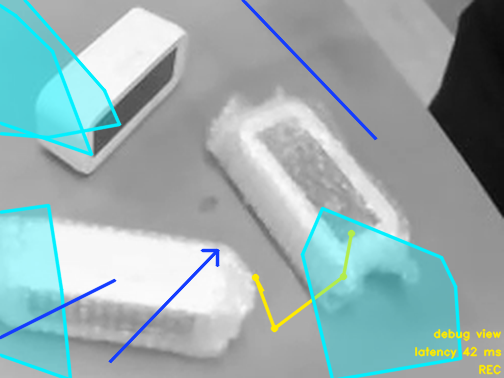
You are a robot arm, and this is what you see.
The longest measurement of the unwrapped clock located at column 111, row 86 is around 142 millimeters.
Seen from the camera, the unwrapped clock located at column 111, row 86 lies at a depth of 527 millimeters.
